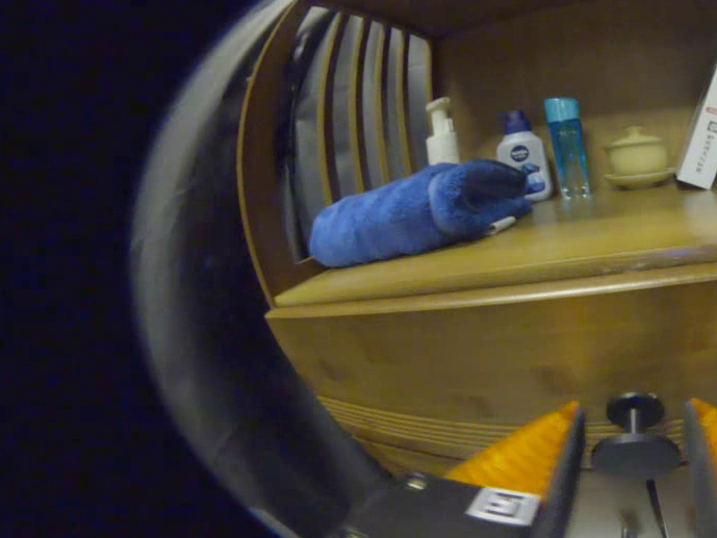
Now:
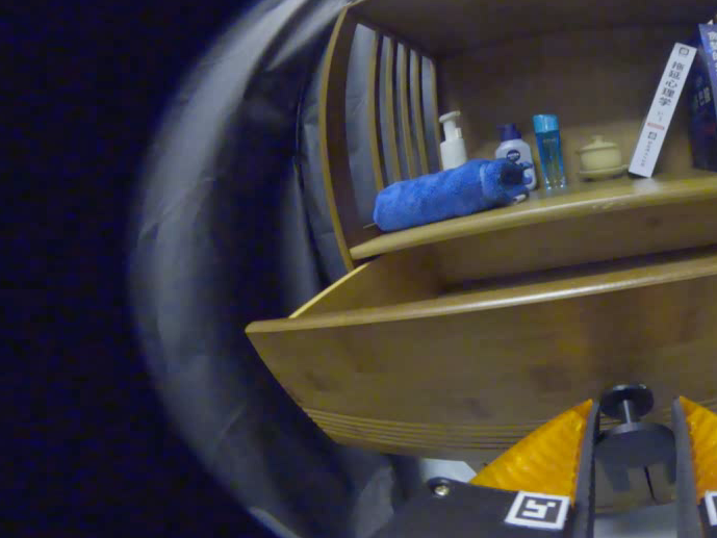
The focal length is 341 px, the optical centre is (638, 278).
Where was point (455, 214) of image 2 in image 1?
[400, 253]
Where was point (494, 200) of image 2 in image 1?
[453, 231]
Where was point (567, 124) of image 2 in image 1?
[595, 111]
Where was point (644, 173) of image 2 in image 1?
[701, 182]
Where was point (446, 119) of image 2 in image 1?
[434, 108]
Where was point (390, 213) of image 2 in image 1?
[325, 246]
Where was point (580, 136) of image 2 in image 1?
[611, 127]
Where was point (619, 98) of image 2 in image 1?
[667, 76]
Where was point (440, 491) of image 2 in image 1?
on the gripper
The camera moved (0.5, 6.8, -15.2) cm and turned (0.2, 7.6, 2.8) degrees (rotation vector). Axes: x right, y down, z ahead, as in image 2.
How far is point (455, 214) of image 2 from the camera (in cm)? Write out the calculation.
Same point in image 1: (400, 253)
Lens distortion: too large to triangulate
Estimated depth ≈ 32.9 cm
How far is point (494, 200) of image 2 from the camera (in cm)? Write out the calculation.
Same point in image 1: (453, 231)
Lens distortion: too large to triangulate
Estimated depth ≈ 33.3 cm
